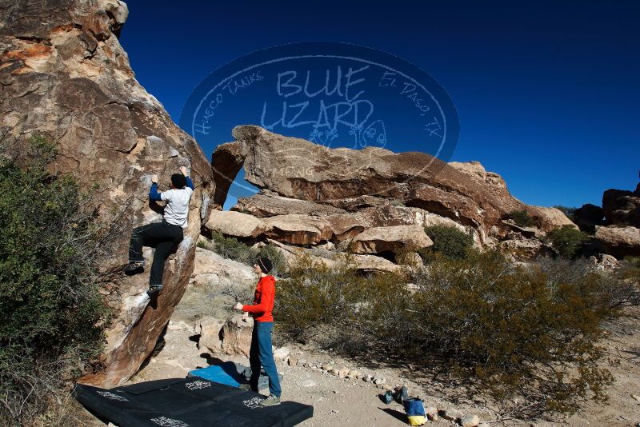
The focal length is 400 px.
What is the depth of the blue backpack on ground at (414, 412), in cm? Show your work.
Opposite edges: (409, 398), (418, 426)
True size ≈ 29.4 cm
Size in the image = √((418 − 409)² + (426 − 398)²) = 29 px
Distance from the camera = focal length × true size ÷ size in the image = 400 × 29.4 ÷ 29 = 405.5 cm
